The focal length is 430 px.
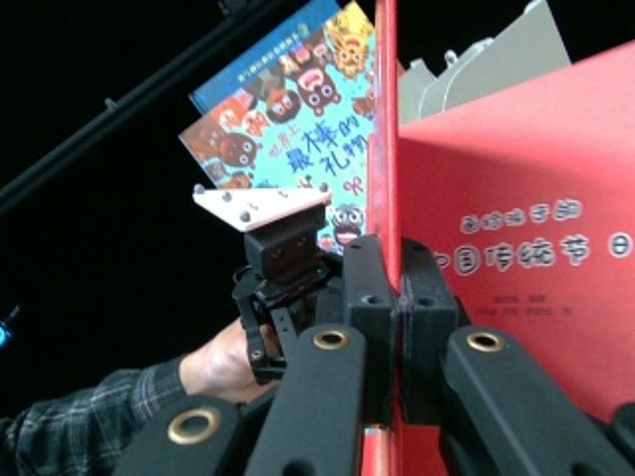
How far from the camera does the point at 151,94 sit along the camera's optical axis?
1107 millimetres

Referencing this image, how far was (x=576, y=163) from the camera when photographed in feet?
0.61

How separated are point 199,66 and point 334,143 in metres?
0.74

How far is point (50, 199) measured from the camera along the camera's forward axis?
1140 mm

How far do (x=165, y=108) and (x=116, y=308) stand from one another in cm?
58.5

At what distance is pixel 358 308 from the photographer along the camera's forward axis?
3.00 inches

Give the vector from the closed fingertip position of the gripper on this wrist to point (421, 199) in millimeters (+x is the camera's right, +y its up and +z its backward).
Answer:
(40, 27, -111)

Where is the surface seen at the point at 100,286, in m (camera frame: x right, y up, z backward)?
(-0.606, -0.136, -1.237)

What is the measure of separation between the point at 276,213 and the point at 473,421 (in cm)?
21.8

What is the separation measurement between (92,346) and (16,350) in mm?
181

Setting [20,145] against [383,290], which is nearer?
[383,290]

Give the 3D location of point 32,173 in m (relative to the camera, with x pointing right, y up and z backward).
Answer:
(-0.692, 0.157, -1.083)

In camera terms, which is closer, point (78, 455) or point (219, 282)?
point (78, 455)

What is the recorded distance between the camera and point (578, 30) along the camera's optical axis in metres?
1.14

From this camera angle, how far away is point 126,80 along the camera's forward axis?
43.35 inches

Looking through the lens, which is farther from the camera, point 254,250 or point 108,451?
point 108,451

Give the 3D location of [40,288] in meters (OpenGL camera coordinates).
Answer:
(-0.745, -0.137, -1.199)

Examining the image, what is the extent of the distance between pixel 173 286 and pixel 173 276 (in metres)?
0.03

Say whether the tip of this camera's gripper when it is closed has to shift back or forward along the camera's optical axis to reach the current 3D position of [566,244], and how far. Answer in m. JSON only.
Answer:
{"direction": "forward", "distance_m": 0.073}

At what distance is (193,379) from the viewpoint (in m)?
0.35

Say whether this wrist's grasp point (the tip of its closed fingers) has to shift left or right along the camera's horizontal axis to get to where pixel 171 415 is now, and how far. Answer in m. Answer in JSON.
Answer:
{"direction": "left", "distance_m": 0.033}

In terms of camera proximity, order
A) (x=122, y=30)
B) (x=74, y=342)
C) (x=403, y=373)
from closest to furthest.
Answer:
1. (x=403, y=373)
2. (x=122, y=30)
3. (x=74, y=342)

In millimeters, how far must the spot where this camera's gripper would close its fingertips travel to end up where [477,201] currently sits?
119

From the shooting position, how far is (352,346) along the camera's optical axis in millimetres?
67

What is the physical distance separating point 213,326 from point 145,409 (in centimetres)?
100.4

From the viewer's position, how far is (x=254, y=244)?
268 millimetres

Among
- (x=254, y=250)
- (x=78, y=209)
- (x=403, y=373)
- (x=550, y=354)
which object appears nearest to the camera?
(x=403, y=373)
